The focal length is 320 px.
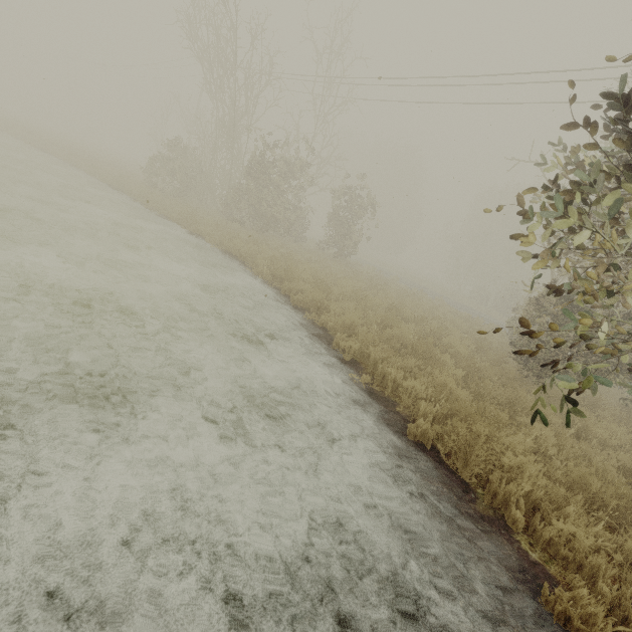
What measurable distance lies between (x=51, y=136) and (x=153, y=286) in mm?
33820

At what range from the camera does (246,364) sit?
5.35 metres

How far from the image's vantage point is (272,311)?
802 centimetres

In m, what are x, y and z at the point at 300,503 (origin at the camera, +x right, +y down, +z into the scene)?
(-0.15, 1.83, 3.13)

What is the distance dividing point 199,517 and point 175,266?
762 centimetres

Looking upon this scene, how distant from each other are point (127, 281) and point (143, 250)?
286 cm

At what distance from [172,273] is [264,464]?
648cm

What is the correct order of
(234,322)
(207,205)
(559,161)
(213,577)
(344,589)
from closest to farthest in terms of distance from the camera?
1. (213,577)
2. (344,589)
3. (559,161)
4. (234,322)
5. (207,205)

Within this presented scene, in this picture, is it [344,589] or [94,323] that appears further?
[94,323]

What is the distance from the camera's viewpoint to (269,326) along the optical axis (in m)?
7.14

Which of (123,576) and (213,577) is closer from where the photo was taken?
(123,576)

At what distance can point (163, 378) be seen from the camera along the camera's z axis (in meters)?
4.32

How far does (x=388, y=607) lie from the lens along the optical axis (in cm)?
250

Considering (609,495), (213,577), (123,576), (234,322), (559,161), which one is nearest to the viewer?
(123,576)

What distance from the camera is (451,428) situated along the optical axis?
432 cm

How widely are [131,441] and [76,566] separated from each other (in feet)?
3.82

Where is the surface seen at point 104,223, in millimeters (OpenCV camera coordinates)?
(-7130, -3125, 10885)

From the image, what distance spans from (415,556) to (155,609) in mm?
2181

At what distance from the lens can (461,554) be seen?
3137 mm

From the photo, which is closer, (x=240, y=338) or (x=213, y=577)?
(x=213, y=577)

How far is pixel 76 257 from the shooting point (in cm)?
750

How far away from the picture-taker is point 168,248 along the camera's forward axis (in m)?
10.5
